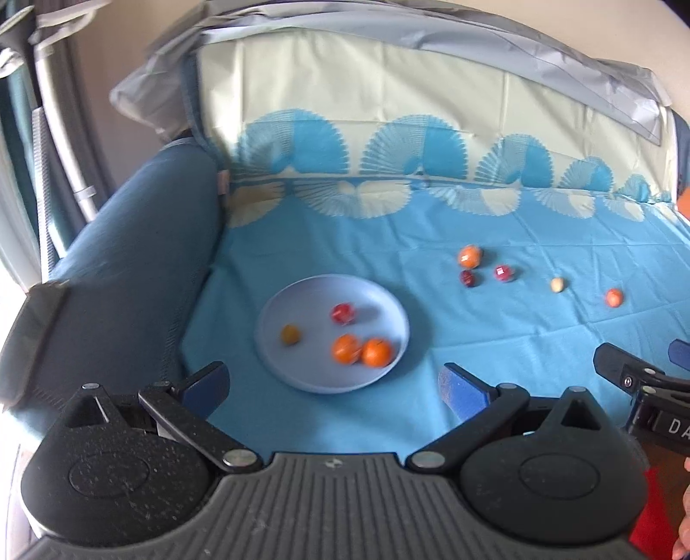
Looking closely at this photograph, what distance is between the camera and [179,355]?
38.7 cm

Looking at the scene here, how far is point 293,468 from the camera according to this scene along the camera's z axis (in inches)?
2.25

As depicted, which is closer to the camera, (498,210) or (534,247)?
(534,247)

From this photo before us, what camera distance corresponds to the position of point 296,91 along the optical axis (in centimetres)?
59.5

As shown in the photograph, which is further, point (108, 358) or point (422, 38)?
point (422, 38)

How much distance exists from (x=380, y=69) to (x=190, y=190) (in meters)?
0.474

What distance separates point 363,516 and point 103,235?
46.1 centimetres

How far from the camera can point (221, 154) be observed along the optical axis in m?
0.646

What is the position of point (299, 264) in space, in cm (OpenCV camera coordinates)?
(-6.4, -3.9, 54.8)

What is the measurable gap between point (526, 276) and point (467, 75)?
1.595ft

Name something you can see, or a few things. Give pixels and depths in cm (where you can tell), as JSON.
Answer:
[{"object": "light blue plate", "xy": [302, 375], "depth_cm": 38.2}, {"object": "dark phone", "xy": [32, 319]}, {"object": "blue sofa armrest", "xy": [130, 267], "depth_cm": 34.0}]

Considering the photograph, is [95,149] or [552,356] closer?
[552,356]

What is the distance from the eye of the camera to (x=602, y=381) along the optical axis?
1.118 ft

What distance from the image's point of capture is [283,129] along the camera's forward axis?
25.01 inches

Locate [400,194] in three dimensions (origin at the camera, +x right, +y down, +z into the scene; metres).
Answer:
(0.148, -0.212, 0.704)

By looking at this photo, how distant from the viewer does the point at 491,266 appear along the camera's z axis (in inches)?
21.04

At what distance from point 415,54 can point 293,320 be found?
62.4cm

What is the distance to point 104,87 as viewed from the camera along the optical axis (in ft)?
2.063
